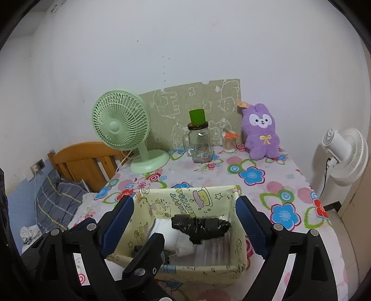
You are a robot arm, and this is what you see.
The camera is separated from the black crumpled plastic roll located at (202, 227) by 22.5 cm.
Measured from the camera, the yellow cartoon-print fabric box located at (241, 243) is 14.7 cm away.
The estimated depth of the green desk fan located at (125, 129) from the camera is 41.2 cm.
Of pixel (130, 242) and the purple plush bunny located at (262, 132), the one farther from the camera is the purple plush bunny located at (262, 132).
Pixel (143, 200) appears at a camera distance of 27.8 cm.
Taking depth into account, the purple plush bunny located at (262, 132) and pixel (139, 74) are 54.7 cm apart.
